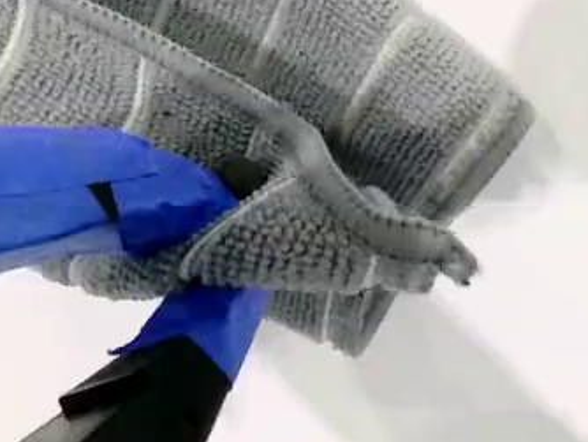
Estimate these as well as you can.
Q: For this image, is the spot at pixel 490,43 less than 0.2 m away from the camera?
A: Yes.
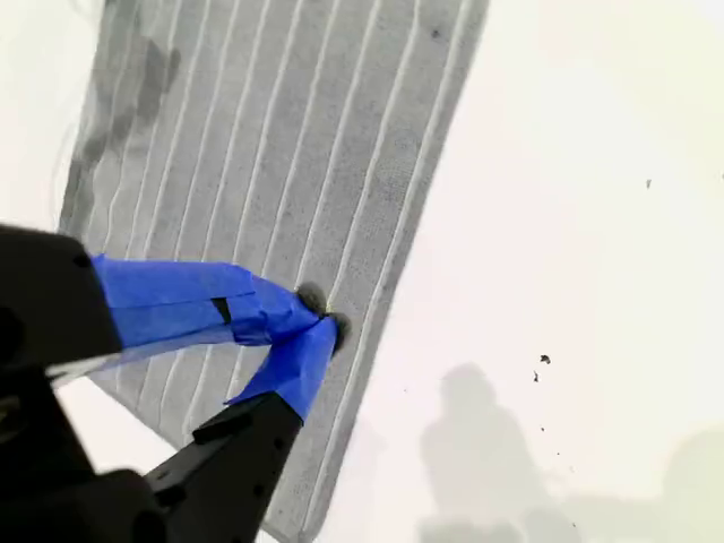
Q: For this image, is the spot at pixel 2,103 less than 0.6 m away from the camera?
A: Yes.
